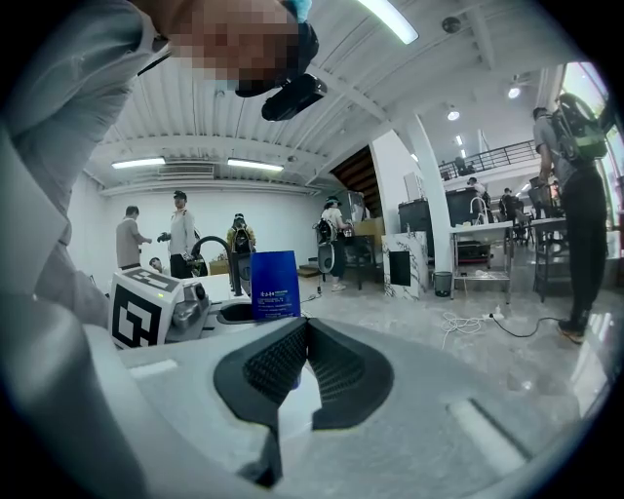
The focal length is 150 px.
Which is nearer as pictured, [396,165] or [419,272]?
[419,272]

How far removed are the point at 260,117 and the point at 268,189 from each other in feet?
6.68

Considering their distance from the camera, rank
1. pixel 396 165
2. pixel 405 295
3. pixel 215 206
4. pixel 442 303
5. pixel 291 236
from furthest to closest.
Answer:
pixel 291 236, pixel 215 206, pixel 396 165, pixel 405 295, pixel 442 303

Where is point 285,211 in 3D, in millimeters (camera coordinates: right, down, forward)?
(-753, -984, 4178)

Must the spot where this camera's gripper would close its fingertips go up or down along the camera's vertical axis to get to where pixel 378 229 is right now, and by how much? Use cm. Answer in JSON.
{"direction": "up", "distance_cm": 31.4}

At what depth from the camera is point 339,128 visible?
2217 mm

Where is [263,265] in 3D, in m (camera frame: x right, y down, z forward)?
(-0.051, 0.022, 0.153)

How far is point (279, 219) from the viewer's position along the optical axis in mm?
4078

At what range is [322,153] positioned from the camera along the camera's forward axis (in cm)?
299.0

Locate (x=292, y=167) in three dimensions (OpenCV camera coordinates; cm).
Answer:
(-43.7, -185.9, 328.4)

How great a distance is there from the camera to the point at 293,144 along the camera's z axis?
2613mm

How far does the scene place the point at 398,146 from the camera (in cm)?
291.5

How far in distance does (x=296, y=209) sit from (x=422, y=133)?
3.54 meters

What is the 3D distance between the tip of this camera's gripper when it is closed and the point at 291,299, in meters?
0.05

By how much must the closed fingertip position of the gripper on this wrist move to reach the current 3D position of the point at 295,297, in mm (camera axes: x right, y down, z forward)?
(-10, 4, 48)

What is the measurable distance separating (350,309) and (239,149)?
3.35 meters

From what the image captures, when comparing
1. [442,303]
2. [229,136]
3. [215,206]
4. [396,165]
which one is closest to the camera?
[442,303]

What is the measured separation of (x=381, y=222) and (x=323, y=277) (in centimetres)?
145.3

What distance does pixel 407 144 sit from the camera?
3429 mm

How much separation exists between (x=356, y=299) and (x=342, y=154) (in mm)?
2679

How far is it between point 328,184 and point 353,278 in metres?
2.88

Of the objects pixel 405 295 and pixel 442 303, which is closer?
pixel 442 303

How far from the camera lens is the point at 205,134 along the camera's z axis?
72.32 inches

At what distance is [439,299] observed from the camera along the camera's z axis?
4.161 ft

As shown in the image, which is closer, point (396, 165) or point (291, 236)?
point (396, 165)

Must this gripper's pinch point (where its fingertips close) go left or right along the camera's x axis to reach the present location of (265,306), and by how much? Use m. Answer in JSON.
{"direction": "left", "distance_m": 0.042}

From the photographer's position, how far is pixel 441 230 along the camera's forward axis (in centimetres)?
145.9
